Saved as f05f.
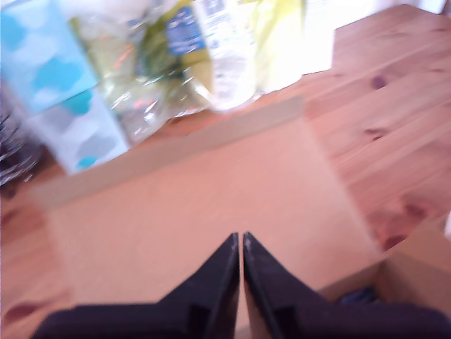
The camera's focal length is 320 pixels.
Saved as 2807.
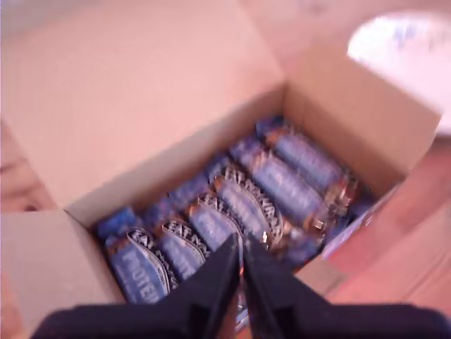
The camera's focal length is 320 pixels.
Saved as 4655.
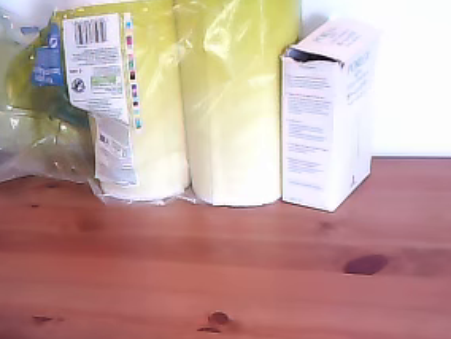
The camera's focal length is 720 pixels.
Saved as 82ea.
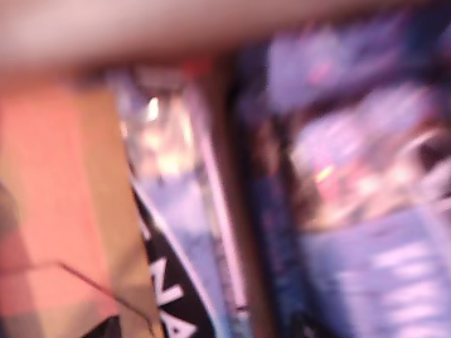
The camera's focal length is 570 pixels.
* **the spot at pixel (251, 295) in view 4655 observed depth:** 591 millimeters
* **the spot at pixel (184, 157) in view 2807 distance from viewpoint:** 303 millimeters
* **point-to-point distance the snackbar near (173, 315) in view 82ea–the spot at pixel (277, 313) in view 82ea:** 23 millimeters
